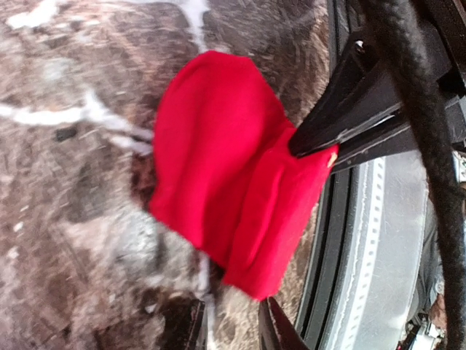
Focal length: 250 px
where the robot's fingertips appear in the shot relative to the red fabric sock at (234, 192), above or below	below
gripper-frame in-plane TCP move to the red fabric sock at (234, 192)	right by 0.001 meters and up by 0.039 meters
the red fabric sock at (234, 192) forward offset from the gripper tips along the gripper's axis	0.024 meters
